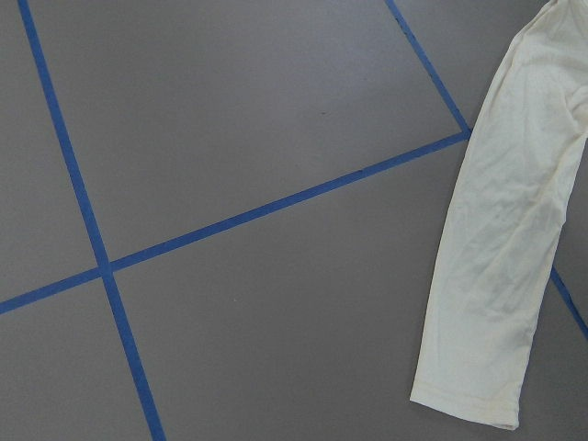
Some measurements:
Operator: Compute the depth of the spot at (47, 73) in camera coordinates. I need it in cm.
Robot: 44.6 cm.
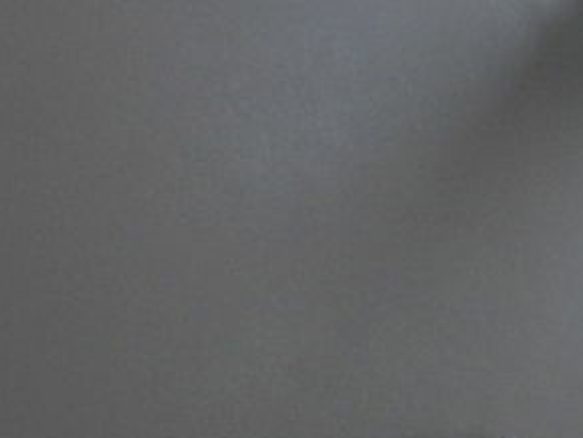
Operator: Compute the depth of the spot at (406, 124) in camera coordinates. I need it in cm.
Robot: 39.1 cm.
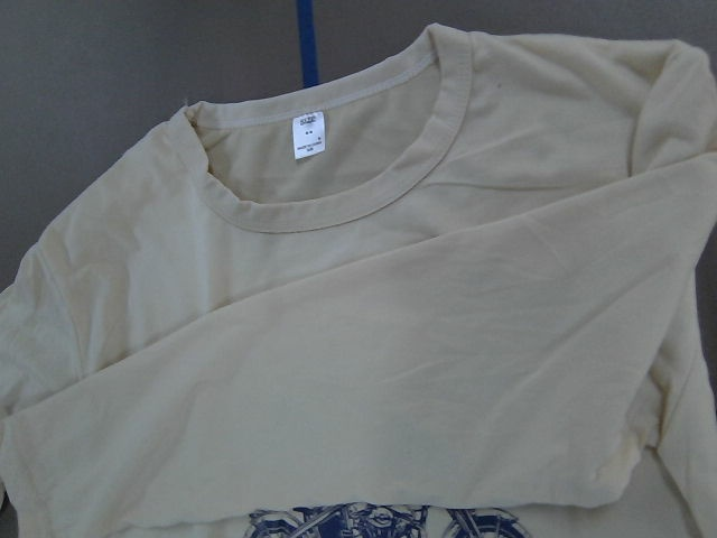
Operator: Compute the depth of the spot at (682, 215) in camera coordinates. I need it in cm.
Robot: 22.0 cm.
